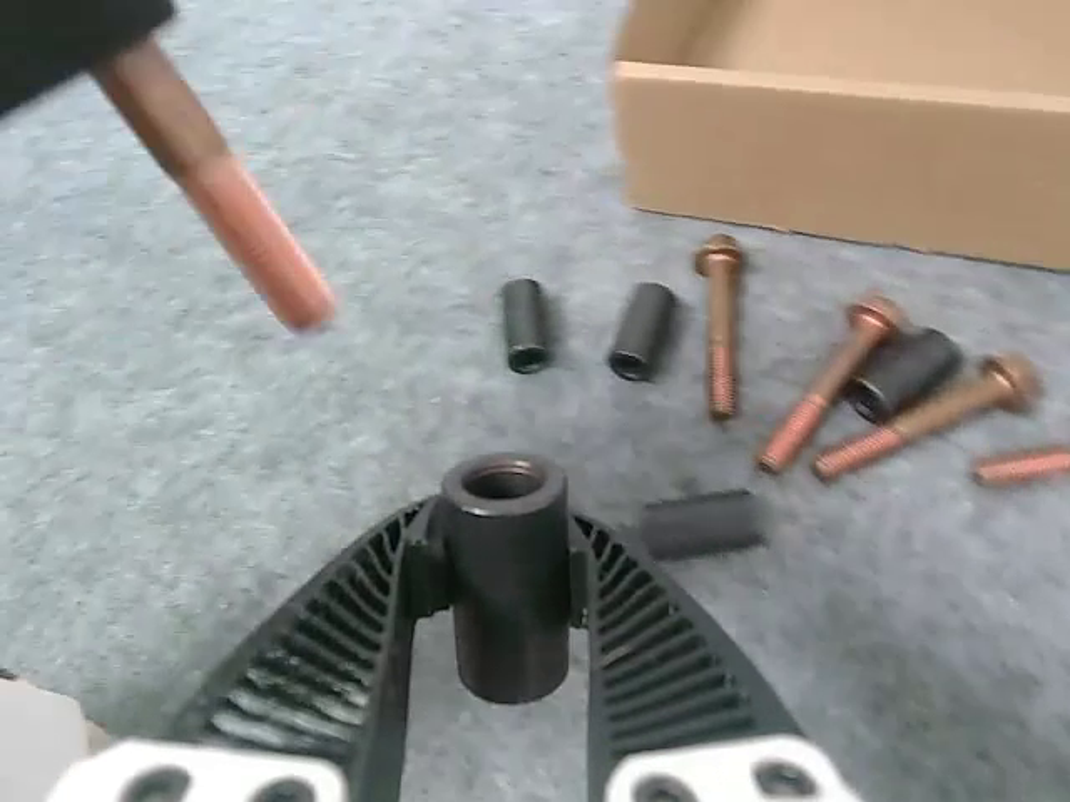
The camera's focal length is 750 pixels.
Which direction would be a mistaken instruction for sliding from the black sleeve at [502, 609] over to the fallen sleeve at [703, 523] in this image, right or left?
Answer: left
Which direction, right or left, is a sideways-moving arm going if it passes over the black sleeve at [502, 609] before the fallen sleeve at [703, 523]?
Answer: right
Does the fallen sleeve at [703, 523] fall short of being as far from the camera as the black sleeve at [502, 609]?
Answer: no
